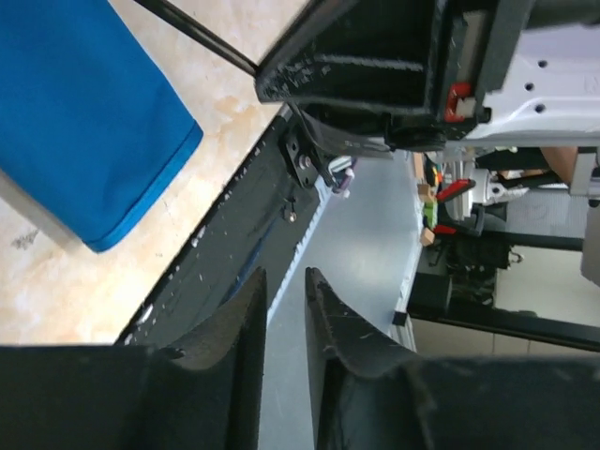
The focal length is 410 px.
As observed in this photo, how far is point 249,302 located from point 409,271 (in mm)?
794

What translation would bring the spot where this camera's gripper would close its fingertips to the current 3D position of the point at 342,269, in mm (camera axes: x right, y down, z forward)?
(59, 37, 367)

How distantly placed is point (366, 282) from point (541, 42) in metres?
0.37

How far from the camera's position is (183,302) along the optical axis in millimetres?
269

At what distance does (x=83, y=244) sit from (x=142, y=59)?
0.322ft

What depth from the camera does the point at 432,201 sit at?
919 mm

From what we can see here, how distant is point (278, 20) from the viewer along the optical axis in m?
0.35

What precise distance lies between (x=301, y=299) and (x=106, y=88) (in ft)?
0.47

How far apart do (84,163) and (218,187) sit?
12.3cm

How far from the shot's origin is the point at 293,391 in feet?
1.37

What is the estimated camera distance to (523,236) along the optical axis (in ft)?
16.73

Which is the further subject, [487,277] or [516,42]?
[487,277]

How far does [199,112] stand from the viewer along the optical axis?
0.27 m

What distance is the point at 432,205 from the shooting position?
96.7 centimetres

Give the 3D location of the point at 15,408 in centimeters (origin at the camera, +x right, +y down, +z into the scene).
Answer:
(-2.2, 1.4, 3.0)

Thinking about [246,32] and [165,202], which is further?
[246,32]

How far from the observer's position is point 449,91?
163mm

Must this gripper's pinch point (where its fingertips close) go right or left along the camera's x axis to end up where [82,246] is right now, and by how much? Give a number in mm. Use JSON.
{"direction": "left", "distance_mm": 106}

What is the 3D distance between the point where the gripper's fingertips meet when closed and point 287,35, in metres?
0.11

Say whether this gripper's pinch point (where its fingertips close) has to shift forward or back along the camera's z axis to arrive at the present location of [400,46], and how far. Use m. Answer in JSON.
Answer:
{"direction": "forward", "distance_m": 0.018}

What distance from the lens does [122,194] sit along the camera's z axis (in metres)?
0.19

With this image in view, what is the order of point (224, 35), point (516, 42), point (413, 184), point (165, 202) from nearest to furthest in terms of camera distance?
point (516, 42)
point (165, 202)
point (224, 35)
point (413, 184)

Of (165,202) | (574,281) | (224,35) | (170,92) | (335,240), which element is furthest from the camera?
(574,281)

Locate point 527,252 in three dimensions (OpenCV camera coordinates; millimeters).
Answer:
(2847, 347, 5147)

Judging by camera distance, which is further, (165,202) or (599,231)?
(599,231)

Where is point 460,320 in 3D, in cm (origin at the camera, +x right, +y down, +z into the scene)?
(160.7, 95.4, 410.0)

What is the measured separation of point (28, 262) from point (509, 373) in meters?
0.20
